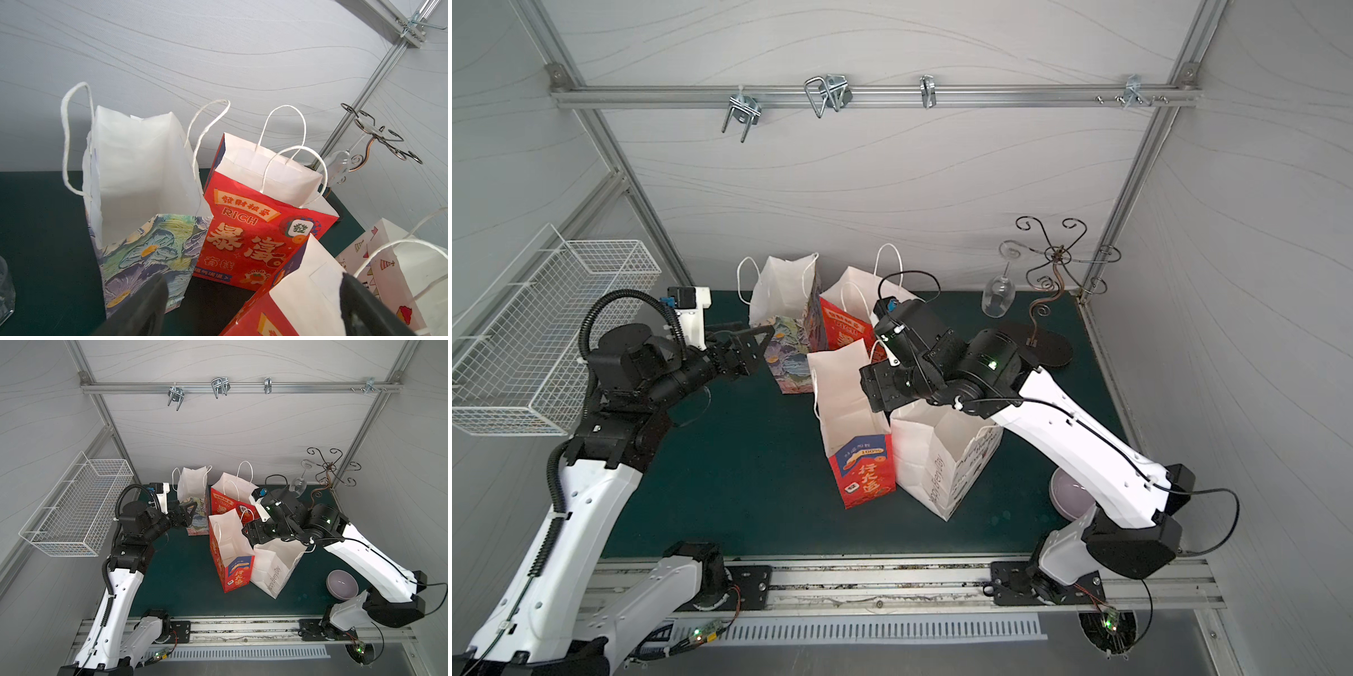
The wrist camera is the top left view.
To be in line with the floral bag at (141, 196), the fingertips should slide 22.0 cm to the left.
The axial distance from the jaws to the floral bag at (141, 196) is 27.6 cm.
